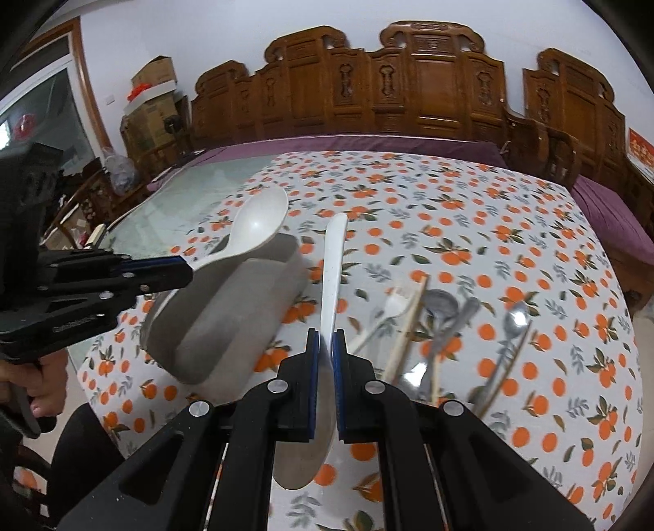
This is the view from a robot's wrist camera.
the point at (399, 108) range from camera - 99.9 cm.
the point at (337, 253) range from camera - 14.0 cm.
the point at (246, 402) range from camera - 7.0 cm.
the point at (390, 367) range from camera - 22.4 cm.
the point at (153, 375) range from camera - 24.9 cm.
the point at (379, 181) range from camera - 48.6 cm.
